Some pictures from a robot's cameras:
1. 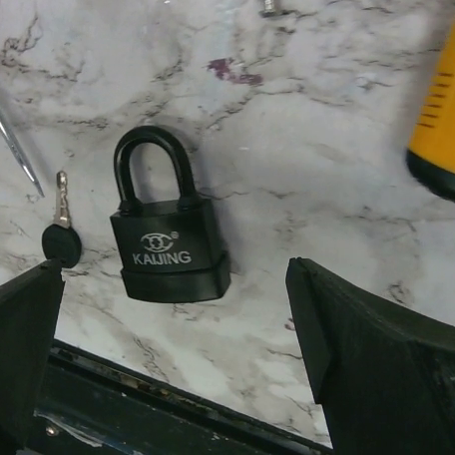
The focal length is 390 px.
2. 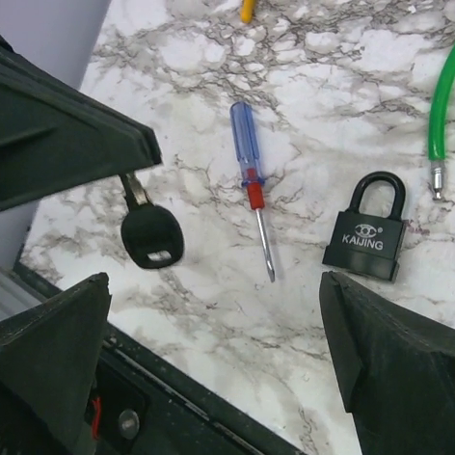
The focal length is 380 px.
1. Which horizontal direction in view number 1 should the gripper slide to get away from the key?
Right
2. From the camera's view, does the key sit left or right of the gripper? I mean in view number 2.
Left
